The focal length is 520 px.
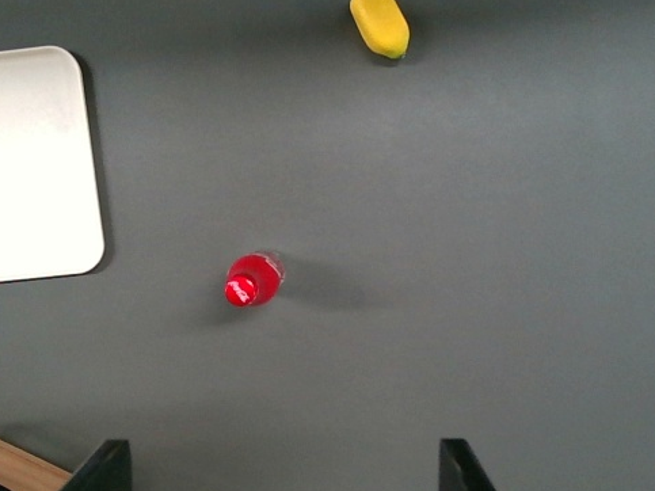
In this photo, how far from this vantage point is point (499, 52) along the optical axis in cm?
63.4

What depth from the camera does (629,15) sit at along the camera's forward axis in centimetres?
63.7

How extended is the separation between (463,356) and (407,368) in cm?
7.0

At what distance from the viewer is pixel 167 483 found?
64.1 cm

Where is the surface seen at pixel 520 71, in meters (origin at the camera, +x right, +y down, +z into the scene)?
(0.229, -0.207, 0.635)

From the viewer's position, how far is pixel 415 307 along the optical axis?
64.1 centimetres

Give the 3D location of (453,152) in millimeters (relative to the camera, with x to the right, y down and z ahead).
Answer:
(151, -111, 636)

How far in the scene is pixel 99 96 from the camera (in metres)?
0.623

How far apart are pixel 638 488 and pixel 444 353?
0.308 meters

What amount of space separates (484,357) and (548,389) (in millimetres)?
91

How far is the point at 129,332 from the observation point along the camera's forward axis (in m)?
0.633

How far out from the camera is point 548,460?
0.653m

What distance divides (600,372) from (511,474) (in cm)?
16.9

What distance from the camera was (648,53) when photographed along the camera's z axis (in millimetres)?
639

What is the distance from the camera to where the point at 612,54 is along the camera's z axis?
63.8 centimetres

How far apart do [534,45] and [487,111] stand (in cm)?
9.6

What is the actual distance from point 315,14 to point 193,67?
157 millimetres

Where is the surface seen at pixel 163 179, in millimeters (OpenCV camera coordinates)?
(-198, -79, 628)
